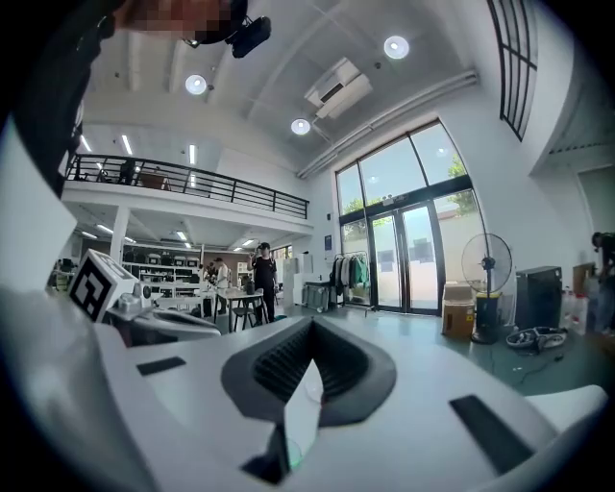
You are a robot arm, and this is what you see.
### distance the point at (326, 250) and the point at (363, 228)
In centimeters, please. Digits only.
137.9

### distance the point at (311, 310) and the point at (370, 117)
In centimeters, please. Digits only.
594.9

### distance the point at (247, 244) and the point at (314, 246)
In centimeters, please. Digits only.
325.0

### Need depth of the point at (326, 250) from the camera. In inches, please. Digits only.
183.9

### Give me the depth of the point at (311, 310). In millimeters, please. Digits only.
3911

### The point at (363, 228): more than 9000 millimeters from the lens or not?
nope

